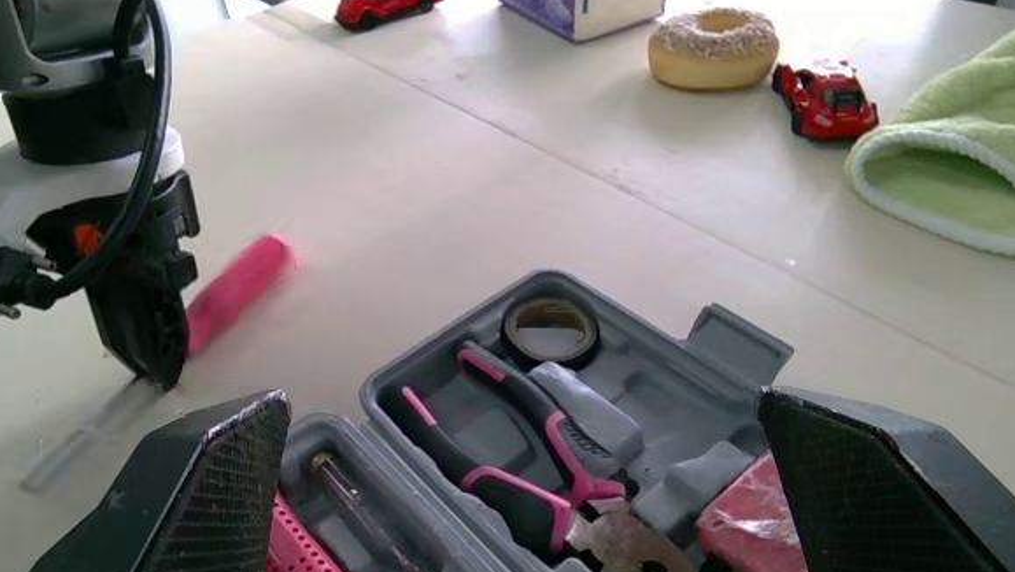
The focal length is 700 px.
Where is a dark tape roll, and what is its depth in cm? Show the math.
Pixel: (554, 330)
Edge pixels: (502, 333), (598, 333)
Size in pixels = 598 - 502 = 96 px
Physical size: about 4.3 cm
Distance from the camera = focal length * physical size / size in pixels = 700 * 4.3 / 96 = 31.4 cm
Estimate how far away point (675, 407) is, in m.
0.28
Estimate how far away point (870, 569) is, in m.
0.07
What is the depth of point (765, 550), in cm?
22.2
